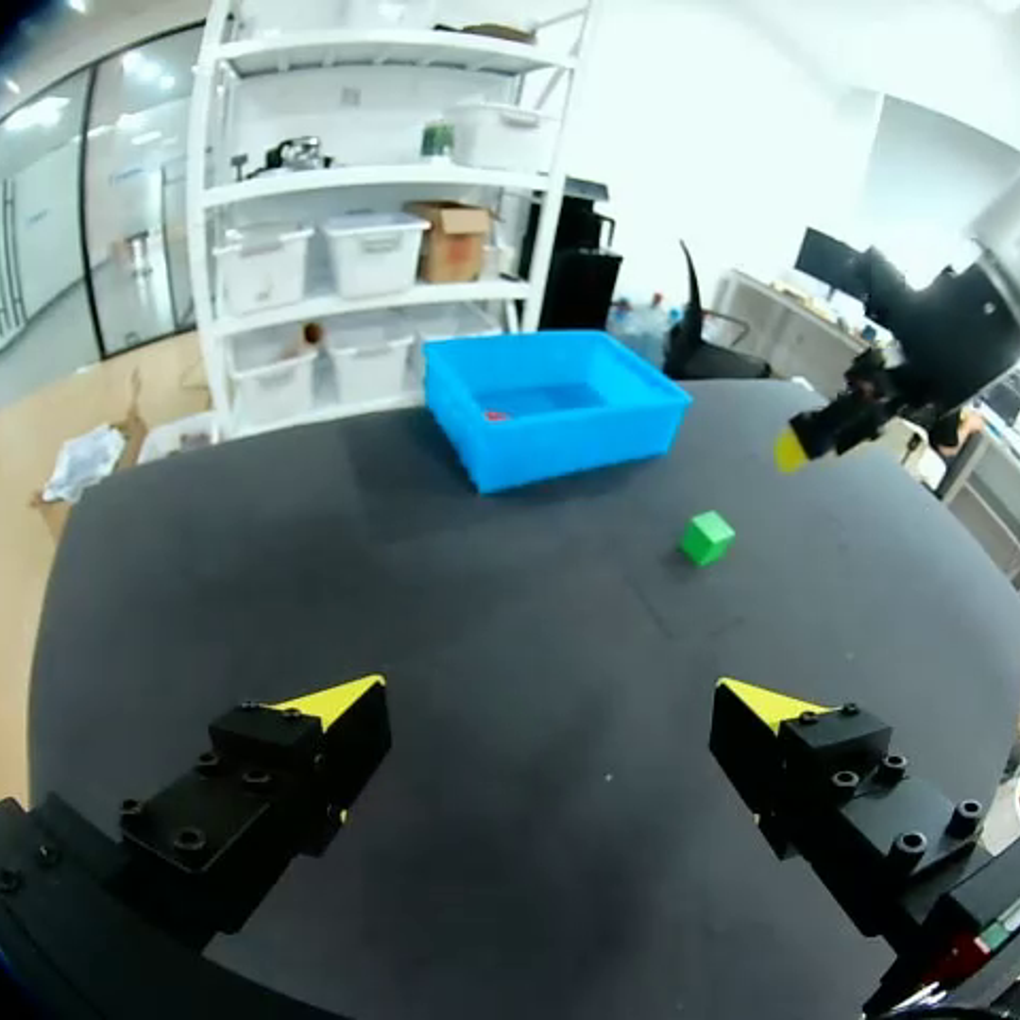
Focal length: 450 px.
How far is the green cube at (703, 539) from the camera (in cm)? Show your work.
Actual size ≈ 4.9 cm
Opposite edges: (684, 559), (725, 518)
Size in the image = √((725 − 684)² + (559 − 518)²) = 58 px
Depth = focal length × actual size / size in the image = 450 × 4.9 / 58 = 38.0 cm
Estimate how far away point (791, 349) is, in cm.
255.2
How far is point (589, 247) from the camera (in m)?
1.622
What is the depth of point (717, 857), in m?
0.193
